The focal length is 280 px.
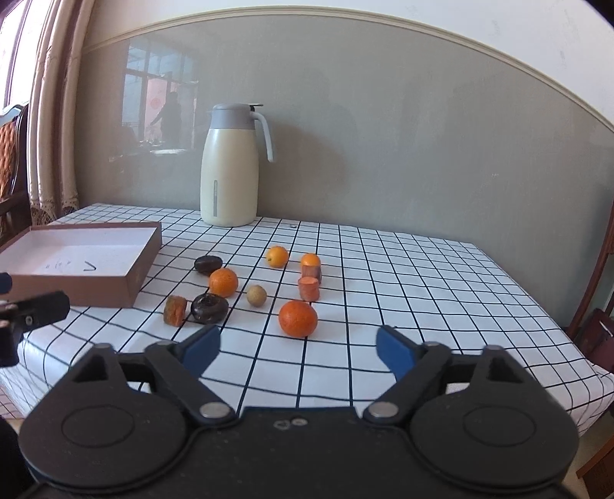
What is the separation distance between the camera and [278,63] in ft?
1.90

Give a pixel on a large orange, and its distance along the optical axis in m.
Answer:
[297, 318], 0.295 m

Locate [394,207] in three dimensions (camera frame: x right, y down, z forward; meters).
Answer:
(0.237, -0.134, 0.691)

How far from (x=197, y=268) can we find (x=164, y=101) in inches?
21.70

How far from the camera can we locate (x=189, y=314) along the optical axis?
32.4 cm

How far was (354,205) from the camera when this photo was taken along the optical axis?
0.70 m

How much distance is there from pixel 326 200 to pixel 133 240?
45.8cm

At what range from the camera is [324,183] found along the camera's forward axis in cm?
68.6

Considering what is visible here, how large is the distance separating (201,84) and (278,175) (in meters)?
0.33

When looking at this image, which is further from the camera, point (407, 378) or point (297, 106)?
point (297, 106)

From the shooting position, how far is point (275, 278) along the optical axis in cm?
43.0

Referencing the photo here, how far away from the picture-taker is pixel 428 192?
2.187 ft

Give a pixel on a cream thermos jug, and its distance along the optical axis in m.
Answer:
(230, 165), 0.562 m

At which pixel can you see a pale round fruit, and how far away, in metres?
(256, 295), 0.347 metres

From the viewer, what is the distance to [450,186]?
2.143 feet

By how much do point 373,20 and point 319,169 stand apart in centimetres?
43.3

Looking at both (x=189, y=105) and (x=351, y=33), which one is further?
(x=189, y=105)

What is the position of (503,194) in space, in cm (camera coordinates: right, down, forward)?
(56.8, -18.5, 63.9)

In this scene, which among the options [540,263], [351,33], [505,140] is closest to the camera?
[351,33]

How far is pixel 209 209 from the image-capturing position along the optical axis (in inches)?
23.62
